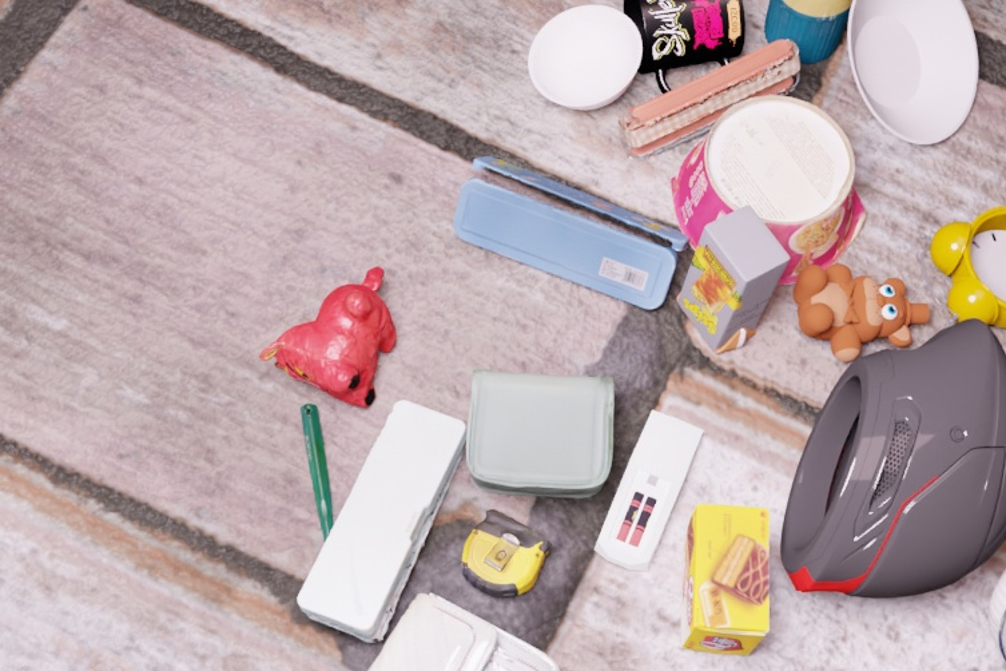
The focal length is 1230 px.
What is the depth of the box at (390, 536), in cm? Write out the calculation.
Edge pixels: (430, 408), (336, 630)
Real size ≈ 19.7 cm
Size in pixels = sqrt((430 - 336)^2 + (630 - 408)^2) = 241 px
Distance from the camera = focal length * real size / size in pixels = 1230 * 19.7 / 241 = 100.5 cm
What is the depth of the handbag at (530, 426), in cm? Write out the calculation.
Edge pixels: (465, 435), (614, 434)
Real size ≈ 12.6 cm
Size in pixels = sqrt((614 - 465)^2 + (435 - 434)^2) = 149 px
Distance from the camera = focal length * real size / size in pixels = 1230 * 12.6 / 149 = 104.0 cm
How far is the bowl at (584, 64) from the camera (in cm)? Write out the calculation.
Edge pixels: (527, 57), (641, 57)
Real size ≈ 10.9 cm
Size in pixels = 641 - 527 = 114 px
Distance from the camera = focal length * real size / size in pixels = 1230 * 10.9 / 114 = 117.6 cm
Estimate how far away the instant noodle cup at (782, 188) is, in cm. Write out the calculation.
Edge pixels: (672, 201), (861, 203)
Real size ≈ 17.5 cm
Size in pixels = sqrt((861 - 672)^2 + (203 - 201)^2) = 189 px
Distance from the camera = focal length * real size / size in pixels = 1230 * 17.5 / 189 = 113.9 cm
